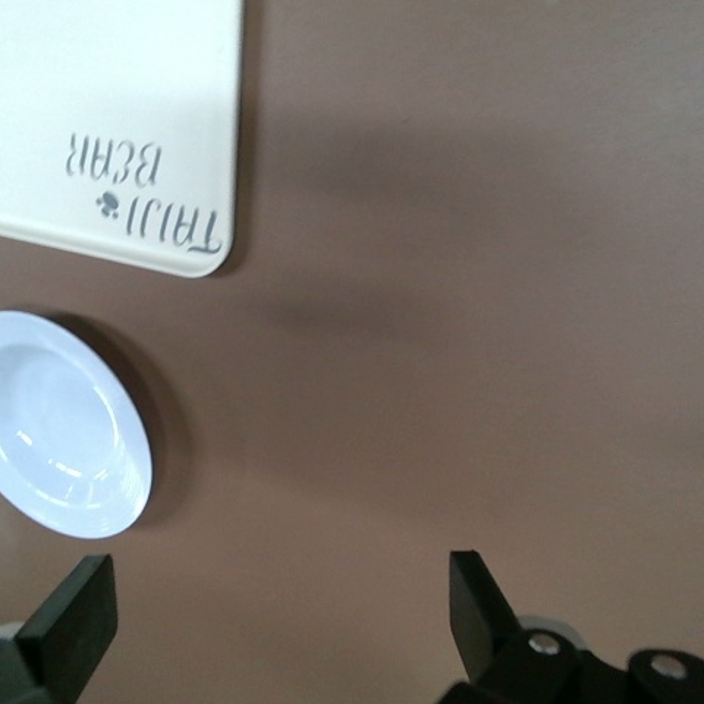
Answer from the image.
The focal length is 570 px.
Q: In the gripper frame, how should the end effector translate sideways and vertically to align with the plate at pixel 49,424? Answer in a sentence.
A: To center the plate at pixel 49,424 on the tool axis, the gripper moves 23.5 centimeters left and 4.5 centimeters down.
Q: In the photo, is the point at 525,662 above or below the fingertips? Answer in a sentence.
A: The point at 525,662 appears below the fingertips in the photo.
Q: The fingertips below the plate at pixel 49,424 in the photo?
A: Yes.
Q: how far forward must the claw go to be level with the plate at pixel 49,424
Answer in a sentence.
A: The forward offset of the plate at pixel 49,424 from the gripper's fingertips along the approach axis is 35.3 centimeters.
